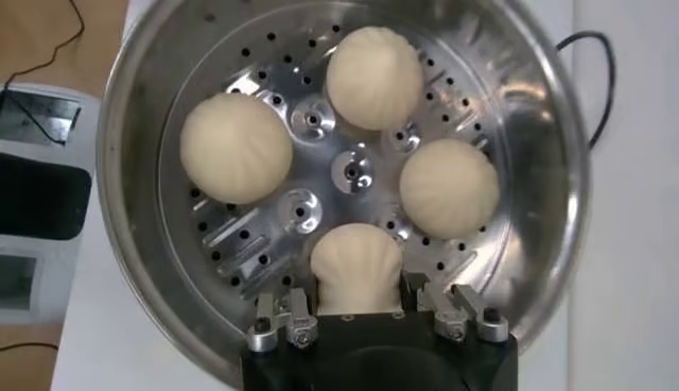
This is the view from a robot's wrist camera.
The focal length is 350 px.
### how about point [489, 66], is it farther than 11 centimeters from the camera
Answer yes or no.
yes

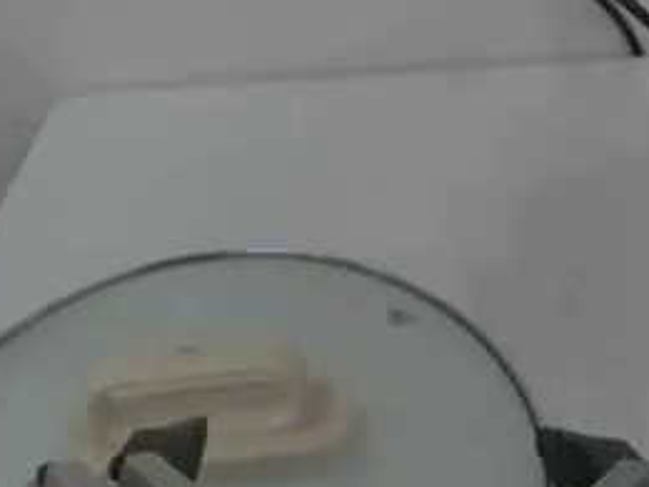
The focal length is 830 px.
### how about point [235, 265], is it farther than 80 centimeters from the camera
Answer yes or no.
no

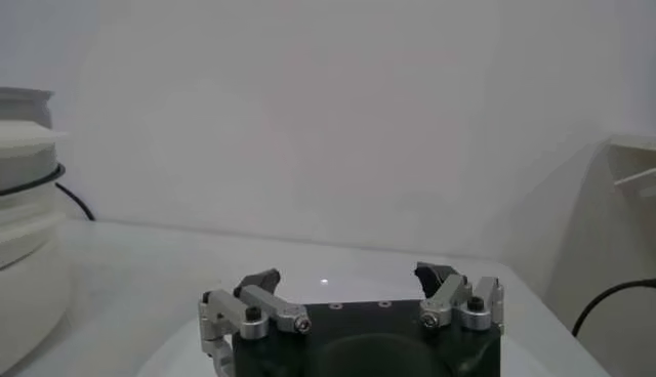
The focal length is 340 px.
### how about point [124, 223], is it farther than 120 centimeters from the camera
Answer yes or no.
no

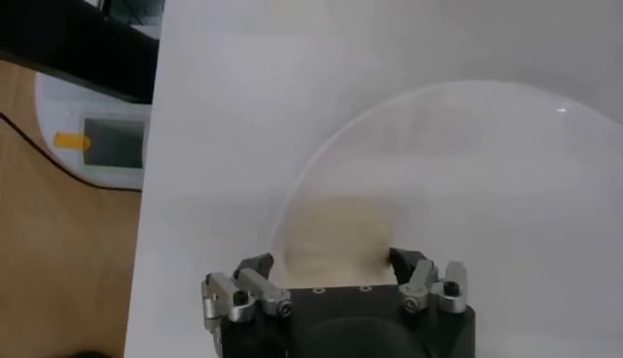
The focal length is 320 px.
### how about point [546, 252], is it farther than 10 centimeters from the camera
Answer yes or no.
yes

